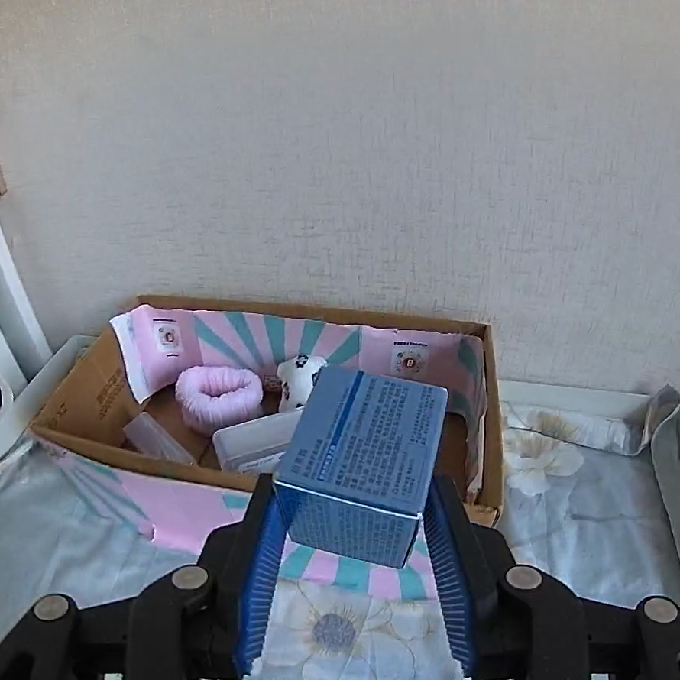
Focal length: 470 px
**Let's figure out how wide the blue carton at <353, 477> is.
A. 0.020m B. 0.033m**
B.

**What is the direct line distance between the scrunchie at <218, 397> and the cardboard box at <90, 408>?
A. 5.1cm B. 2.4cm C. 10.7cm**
C.

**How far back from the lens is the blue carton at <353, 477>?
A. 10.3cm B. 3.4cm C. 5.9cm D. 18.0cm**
A.

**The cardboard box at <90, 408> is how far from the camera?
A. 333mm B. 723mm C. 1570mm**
A.

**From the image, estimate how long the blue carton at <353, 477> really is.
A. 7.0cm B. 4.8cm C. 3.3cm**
B.

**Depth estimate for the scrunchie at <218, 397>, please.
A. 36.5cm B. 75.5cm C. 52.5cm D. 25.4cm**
A.

